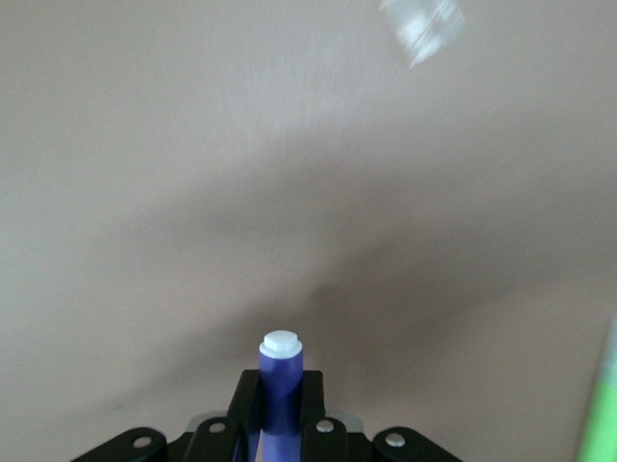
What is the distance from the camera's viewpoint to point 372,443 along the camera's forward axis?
0.11 m

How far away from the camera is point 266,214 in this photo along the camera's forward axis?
0.20m

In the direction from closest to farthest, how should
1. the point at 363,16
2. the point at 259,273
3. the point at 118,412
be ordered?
the point at 363,16 < the point at 259,273 < the point at 118,412

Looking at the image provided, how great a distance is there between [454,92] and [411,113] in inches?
0.80

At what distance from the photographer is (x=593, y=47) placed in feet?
0.59

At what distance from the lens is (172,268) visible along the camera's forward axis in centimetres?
20.9

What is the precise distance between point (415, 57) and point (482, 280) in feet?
0.36

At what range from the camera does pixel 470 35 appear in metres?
0.18

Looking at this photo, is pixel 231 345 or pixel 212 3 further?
pixel 231 345

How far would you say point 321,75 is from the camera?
0.19 meters

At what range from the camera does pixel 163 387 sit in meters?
0.22

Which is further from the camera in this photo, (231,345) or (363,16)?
(231,345)

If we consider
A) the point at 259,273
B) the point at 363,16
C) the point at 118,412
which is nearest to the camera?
the point at 363,16

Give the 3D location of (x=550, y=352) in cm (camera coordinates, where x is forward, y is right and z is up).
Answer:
(21.1, 12.4, -6.2)

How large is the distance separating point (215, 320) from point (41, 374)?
0.345 feet

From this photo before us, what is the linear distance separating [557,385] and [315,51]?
206 millimetres

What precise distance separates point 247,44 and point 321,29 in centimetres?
3.3

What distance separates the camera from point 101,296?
0.700 feet

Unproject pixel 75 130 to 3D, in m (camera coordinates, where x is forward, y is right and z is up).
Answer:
(0.195, -0.110, 0.047)

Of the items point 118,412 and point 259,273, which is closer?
point 259,273

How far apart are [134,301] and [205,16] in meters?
0.14

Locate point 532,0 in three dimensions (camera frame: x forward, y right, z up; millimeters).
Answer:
(176, 94, 97)

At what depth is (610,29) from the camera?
0.580 ft
